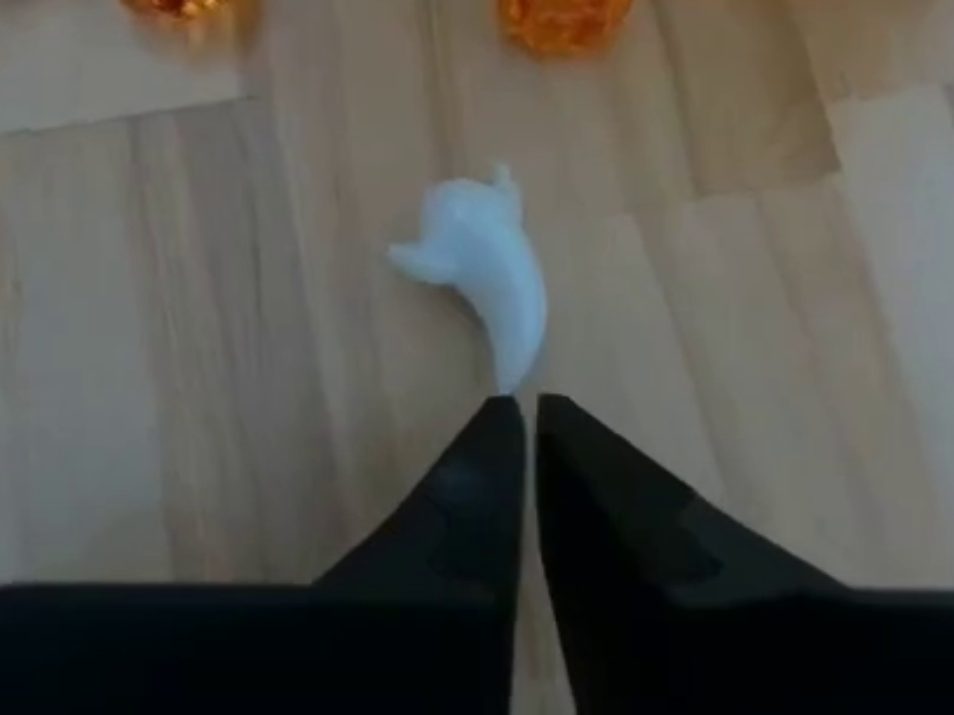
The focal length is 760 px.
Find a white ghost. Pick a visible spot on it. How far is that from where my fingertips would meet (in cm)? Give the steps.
Where the fingertips would meet: pixel (525, 425), depth ≈ 10.9 cm
White ghost: pixel (481, 273), depth ≈ 11.6 cm
Ahead = object depth − fingertip depth = 11.6 − 10.9 = 0.7 cm
Right of the fingertips ≈ -0.6 cm
Down from the fingertips ≈ -2.2 cm
Distance = √(ahead² + right² + down²) = √(0.7² + (-0.6)² + (-2.2)²) = 2.4 cm
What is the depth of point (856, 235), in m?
0.125
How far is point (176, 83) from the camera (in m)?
0.123
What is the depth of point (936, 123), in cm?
13.0
